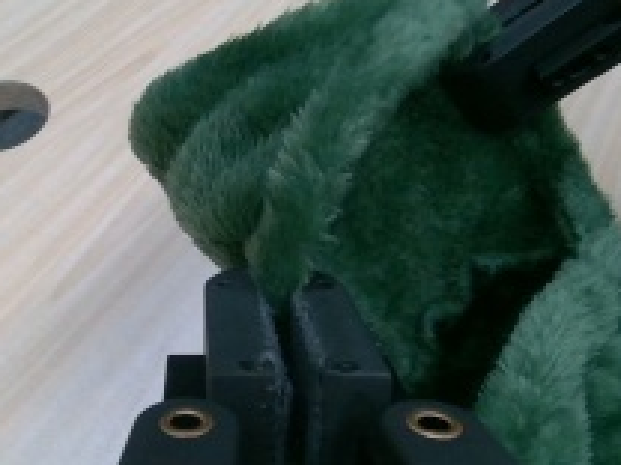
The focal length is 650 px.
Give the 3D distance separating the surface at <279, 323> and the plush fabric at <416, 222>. approximately 2.8 in
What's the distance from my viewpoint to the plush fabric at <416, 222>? approximately 6.5 in
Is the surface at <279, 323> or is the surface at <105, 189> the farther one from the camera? the surface at <105, 189>
